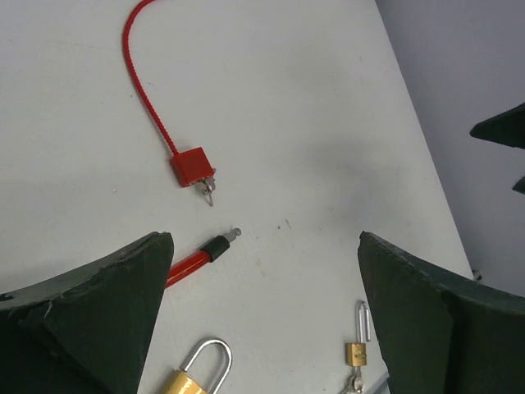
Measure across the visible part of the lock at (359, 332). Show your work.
Physical size: about 8.7 cm
Edges: (354, 366), (365, 302)
Apparent size = sqrt((365 - 354)^2 + (366 - 302)^2) = 65 px
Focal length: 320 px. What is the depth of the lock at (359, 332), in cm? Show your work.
Distance from the camera = focal length * physical size / apparent size = 320 * 8.7 / 65 = 42.8 cm
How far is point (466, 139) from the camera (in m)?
0.694
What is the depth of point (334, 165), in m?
0.483
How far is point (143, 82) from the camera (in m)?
0.322
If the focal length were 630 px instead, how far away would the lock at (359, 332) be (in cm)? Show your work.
Distance from the camera = focal length * physical size / apparent size = 630 * 8.7 / 65 = 84.3 cm
